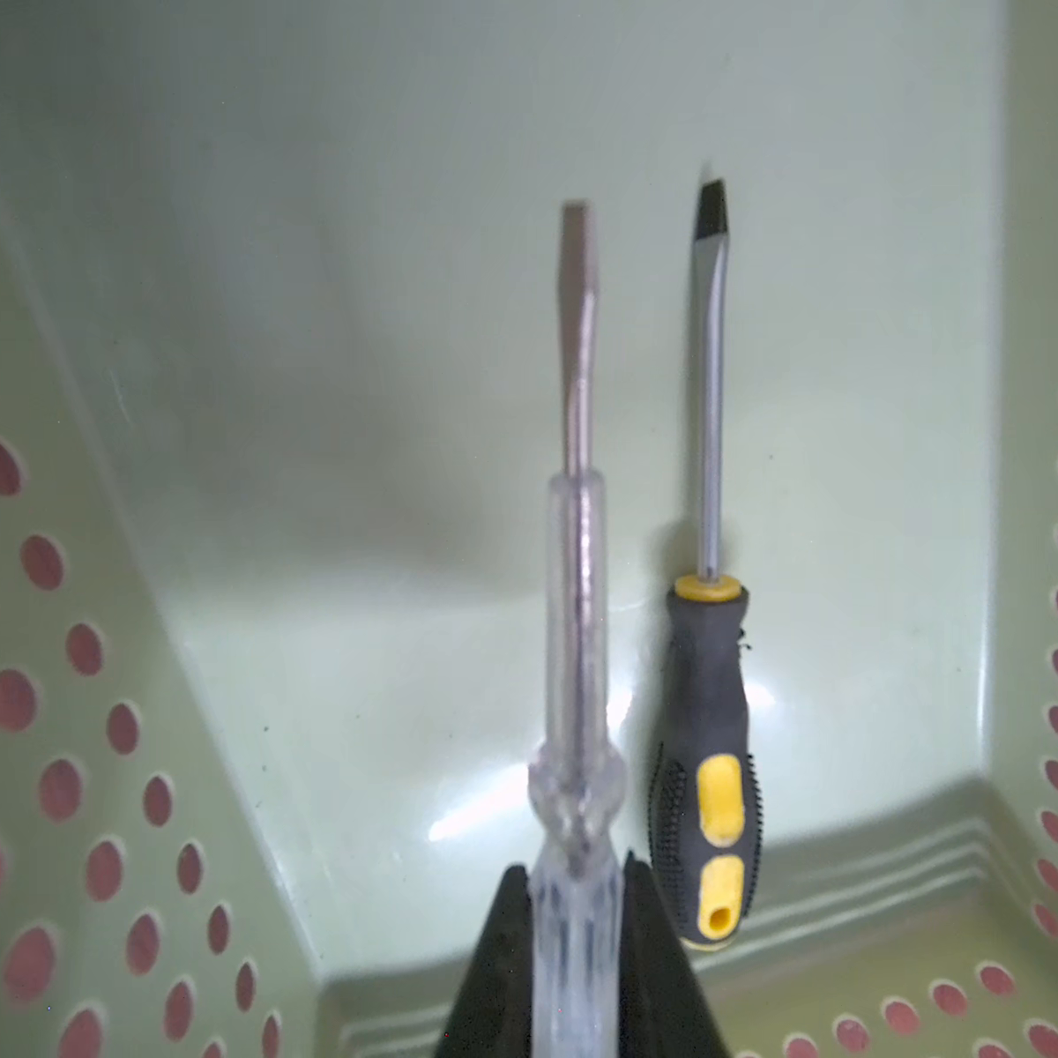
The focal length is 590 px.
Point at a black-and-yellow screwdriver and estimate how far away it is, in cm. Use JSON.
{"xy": [702, 806], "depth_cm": 13.6}
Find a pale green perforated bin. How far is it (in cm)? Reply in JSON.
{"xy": [155, 365], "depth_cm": 11.3}
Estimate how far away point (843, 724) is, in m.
0.162
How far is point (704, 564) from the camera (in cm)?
13.7
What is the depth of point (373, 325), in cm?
11.8
